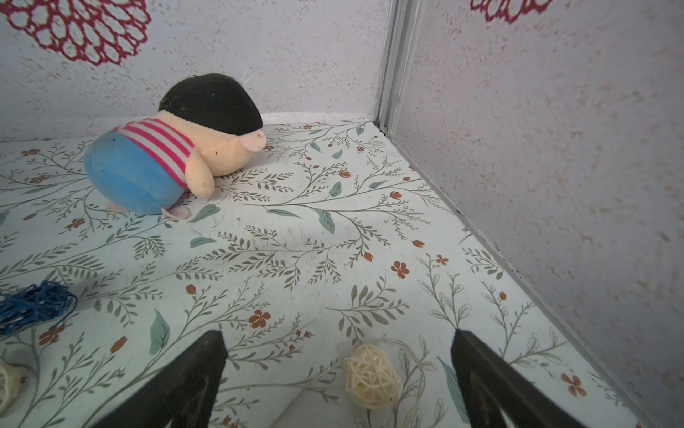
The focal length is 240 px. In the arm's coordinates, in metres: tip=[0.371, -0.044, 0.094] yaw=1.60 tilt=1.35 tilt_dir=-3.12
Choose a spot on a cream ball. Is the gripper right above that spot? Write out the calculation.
Cream ball: at (372, 376)
Where the gripper would land: (334, 408)
Offset right in the image ≈ 0.021 m
Offset up in the image ≈ 0.008 m
Image right, in the arm's axes = (cos(yaw), sin(yaw)) = (cos(1.60), sin(1.60)) = (-0.029, 1.000)
Image up, in the arm's axes = (-sin(yaw), cos(yaw)) = (-1.000, -0.029)
Move = offset right × image right + offset up × image up = 0.021 × (-0.029, 1.000) + 0.008 × (-1.000, -0.029) = (-0.009, 0.021) m
Goal = tip + move = (0.371, -0.044) + (-0.009, 0.021) = (0.362, -0.023) m
Length of the move = √((-0.009)² + 0.021²) = 0.023 m
Lined up (within 0.02 m)? 0.023 ≥ 0.02, so no
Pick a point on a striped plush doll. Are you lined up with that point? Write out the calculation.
Striped plush doll: at (174, 147)
Where the gripper would land: (334, 408)
Offset right in the image ≈ -0.159 m
Offset up in the image ≈ 0.170 m
Image right, in the arm's axes = (cos(yaw), sin(yaw)) = (cos(1.60), sin(1.60)) = (-0.029, 1.000)
Image up, in the arm's axes = (-sin(yaw), cos(yaw)) = (-1.000, -0.029)
Move = offset right × image right + offset up × image up = -0.159 × (-0.029, 1.000) + 0.170 × (-1.000, -0.029) = (-0.165, -0.164) m
Goal = tip + move = (0.371, -0.044) + (-0.165, -0.164) = (0.206, -0.208) m
Length of the move = √((-0.165)² + (-0.164)²) = 0.233 m
Lined up (within 0.02 m)? 0.233 ≥ 0.02, so no
